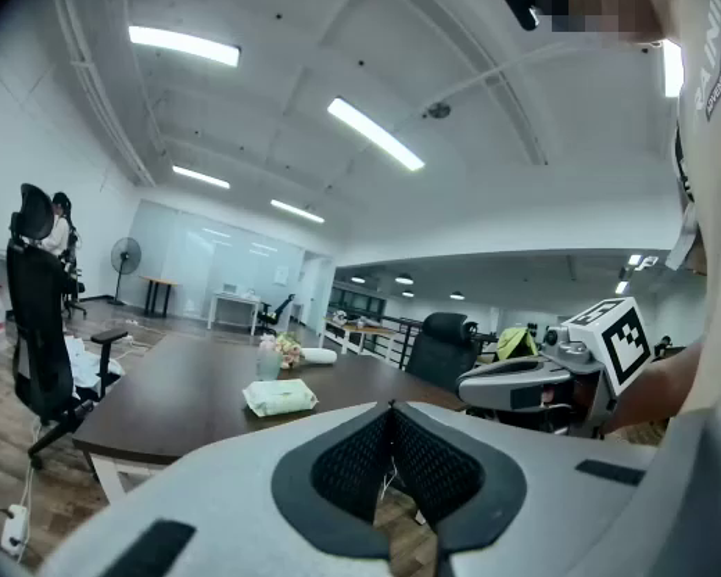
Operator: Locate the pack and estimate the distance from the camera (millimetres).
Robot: x=280, y=394, 502 mm
